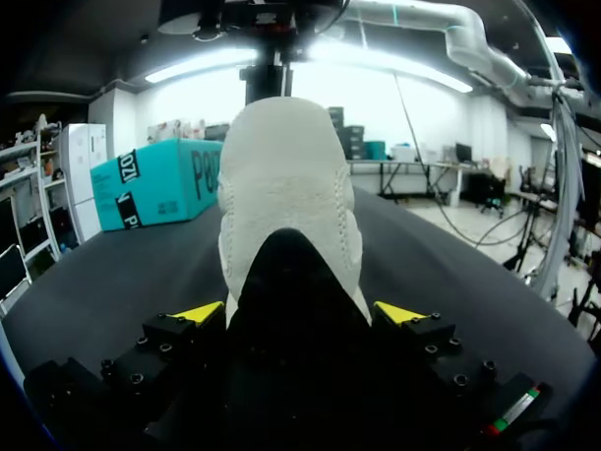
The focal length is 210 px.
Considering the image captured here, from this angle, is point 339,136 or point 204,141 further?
point 339,136

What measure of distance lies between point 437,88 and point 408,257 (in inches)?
175.65

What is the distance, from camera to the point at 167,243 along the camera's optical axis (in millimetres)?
256

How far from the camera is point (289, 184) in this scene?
0.307 ft

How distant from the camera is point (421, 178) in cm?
334.6

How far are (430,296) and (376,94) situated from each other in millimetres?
3558

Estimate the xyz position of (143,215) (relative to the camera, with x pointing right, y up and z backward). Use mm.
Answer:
(-321, 22, -335)

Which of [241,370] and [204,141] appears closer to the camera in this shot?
[241,370]

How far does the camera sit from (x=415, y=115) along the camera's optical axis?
112.63 inches

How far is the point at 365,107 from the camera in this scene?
2.775 metres

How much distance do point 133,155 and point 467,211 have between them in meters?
4.069

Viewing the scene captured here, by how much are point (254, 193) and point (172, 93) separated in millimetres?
3823

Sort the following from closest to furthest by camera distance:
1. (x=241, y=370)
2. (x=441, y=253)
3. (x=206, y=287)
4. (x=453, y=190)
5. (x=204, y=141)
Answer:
(x=241, y=370), (x=206, y=287), (x=441, y=253), (x=204, y=141), (x=453, y=190)

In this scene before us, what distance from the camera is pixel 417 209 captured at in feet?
9.414

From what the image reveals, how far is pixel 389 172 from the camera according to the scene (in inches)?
128.77

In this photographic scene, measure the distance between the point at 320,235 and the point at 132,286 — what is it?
19.8 cm

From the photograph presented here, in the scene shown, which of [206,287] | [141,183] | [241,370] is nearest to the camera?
[241,370]

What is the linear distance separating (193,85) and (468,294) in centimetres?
378.2

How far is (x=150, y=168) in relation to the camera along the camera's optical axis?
306mm

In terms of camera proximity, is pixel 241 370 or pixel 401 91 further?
pixel 401 91

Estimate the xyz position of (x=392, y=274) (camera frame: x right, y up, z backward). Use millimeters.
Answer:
(79, -42, -163)

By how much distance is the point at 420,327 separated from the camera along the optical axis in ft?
0.206

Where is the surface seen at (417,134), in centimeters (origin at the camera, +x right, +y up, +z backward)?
(204.5, 159.5, -296.7)
